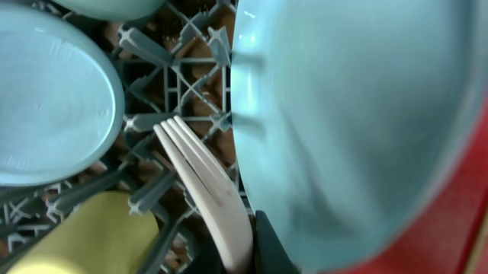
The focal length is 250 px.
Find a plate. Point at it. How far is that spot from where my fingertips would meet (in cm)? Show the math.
Where the fingertips would meet: at (242, 225), depth ≈ 9.5 cm
Plate: at (62, 92), depth ≈ 14.5 cm
Ahead = object depth - fingertip depth = 14.5 - 9.5 = 5.0 cm
Right of the fingertips ≈ -10.7 cm
Down from the fingertips ≈ -6.1 cm
Distance = sqrt(ahead^2 + right^2 + down^2) = sqrt(5.0^2 + (-10.7)^2 + (-6.1)^2) = 13.3 cm
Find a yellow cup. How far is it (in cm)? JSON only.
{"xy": [99, 243], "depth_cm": 15.6}
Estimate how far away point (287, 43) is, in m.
0.187
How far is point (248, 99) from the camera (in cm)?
20.8
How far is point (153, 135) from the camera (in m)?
0.224
